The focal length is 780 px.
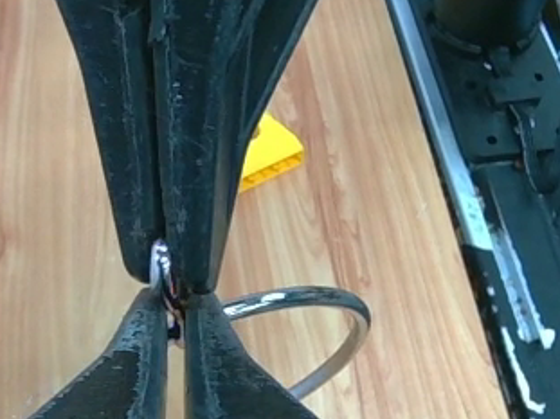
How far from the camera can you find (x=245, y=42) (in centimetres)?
12.4

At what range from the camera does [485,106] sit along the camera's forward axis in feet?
1.551

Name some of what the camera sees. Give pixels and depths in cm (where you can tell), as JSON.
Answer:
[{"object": "thin silver keyring", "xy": [303, 313]}, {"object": "yellow plastic triangle", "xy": [270, 150], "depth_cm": 44.1}]

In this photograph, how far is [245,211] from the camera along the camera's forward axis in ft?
1.439

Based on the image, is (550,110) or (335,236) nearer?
(335,236)

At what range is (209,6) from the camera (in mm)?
106

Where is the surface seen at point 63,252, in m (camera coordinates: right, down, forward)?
(-0.120, 0.024, 0.420)

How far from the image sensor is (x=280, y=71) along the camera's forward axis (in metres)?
0.143

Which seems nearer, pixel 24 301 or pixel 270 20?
pixel 270 20

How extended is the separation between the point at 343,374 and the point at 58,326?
0.149 meters

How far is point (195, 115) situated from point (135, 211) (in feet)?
0.066

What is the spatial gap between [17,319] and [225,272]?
0.114 metres

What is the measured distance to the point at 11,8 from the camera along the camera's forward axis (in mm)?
510

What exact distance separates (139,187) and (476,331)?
31.8 cm

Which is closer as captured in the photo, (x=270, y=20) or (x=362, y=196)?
(x=270, y=20)

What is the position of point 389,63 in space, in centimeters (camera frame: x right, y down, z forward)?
(6.6, -9.0, 49.6)

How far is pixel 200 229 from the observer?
4.86 inches

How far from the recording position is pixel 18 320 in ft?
1.306
